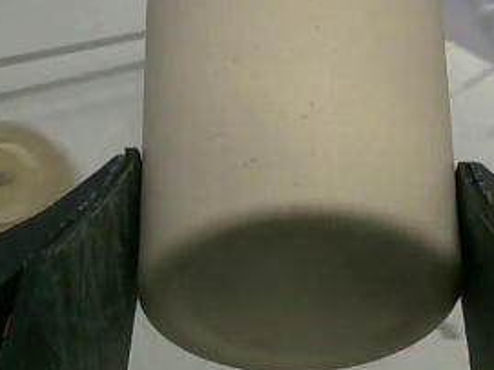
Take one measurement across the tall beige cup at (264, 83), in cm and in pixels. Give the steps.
Real size ~ 5.8 cm
Edge pixels: (146, 83), (447, 83)
Size in the image = 447 - 146 = 301 px
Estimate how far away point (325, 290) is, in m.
0.125
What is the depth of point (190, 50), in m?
0.130
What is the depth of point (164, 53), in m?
0.136
